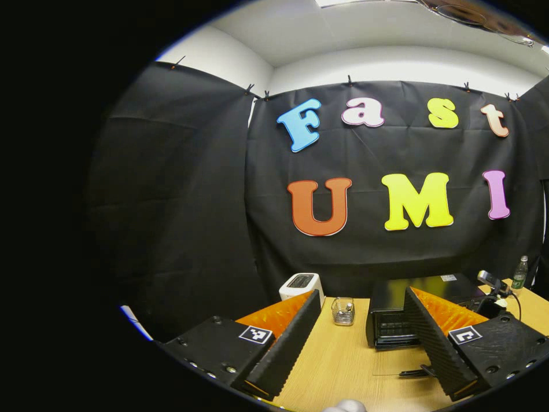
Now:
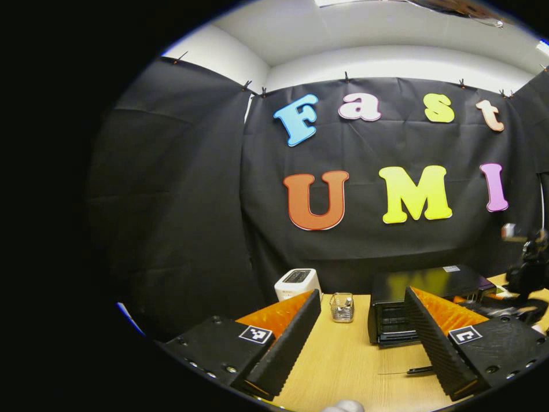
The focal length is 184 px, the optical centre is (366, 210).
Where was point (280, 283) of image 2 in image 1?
[285, 287]
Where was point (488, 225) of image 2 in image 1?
[489, 233]
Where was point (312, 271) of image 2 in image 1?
[315, 276]
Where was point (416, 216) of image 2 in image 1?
[417, 223]
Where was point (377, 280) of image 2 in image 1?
[377, 286]
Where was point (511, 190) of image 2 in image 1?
[513, 197]
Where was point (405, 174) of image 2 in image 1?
[408, 181]
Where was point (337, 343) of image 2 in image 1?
[337, 345]
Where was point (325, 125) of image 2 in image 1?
[329, 131]
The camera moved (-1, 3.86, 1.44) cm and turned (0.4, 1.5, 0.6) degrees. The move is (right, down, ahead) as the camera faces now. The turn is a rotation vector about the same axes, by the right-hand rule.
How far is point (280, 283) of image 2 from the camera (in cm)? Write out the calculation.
Match in image 1: (285, 287)
Lens distortion: too large to triangulate
Depth by eye ≈ 49.4 cm
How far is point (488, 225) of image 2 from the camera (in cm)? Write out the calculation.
Match in image 1: (489, 233)
Lens distortion: too large to triangulate
Depth by eye ≈ 76.7 cm
